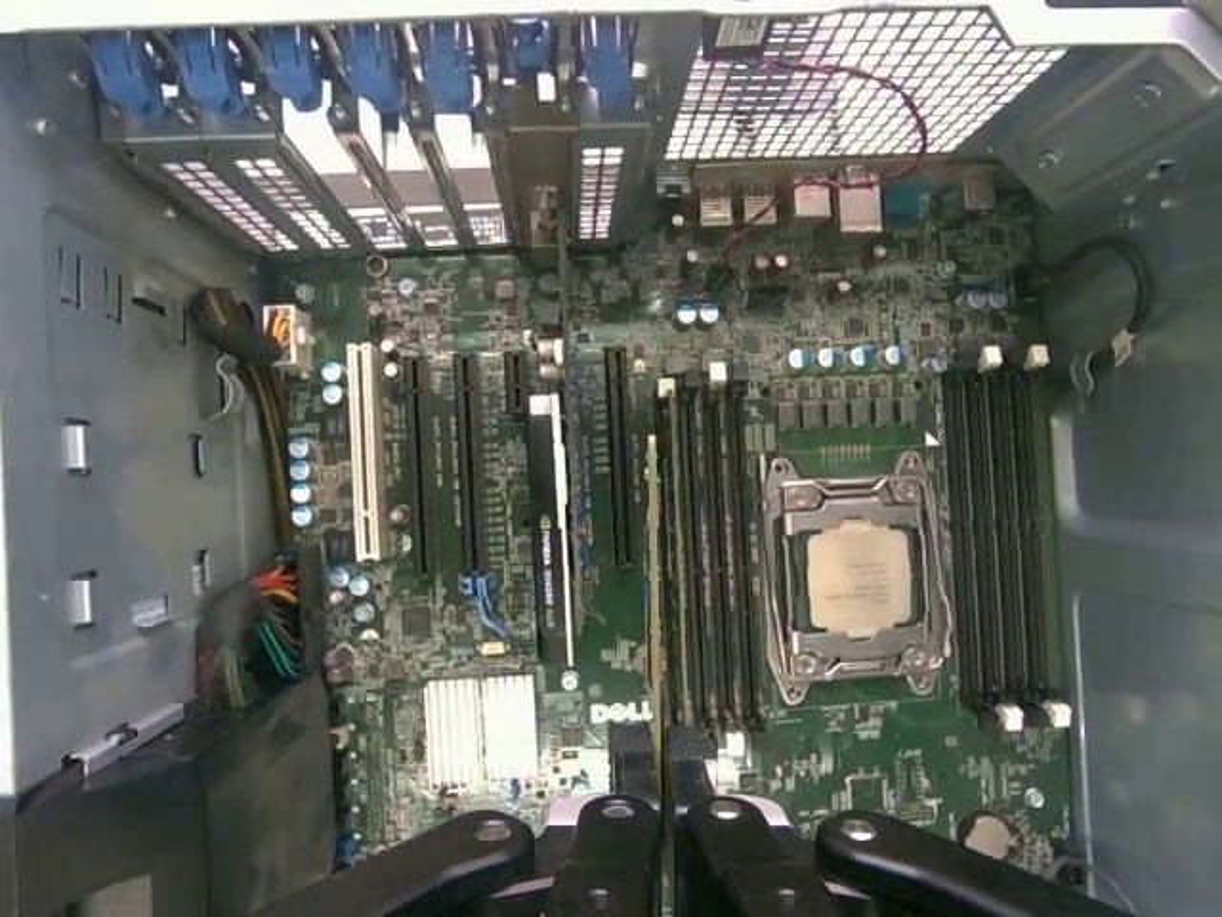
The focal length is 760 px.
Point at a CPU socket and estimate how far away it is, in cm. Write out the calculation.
Location: (854, 579)
Endpoints: (846, 479), (862, 675)
Apparent size = sqrt((862 - 846)^2 + (675 - 479)^2) = 197 px
Real size: about 8.2 cm
Distance = focal length * real size / apparent size = 760 * 8.2 / 197 = 31.6 cm
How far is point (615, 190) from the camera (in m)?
0.255
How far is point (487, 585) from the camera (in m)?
0.303
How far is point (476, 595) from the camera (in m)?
0.301
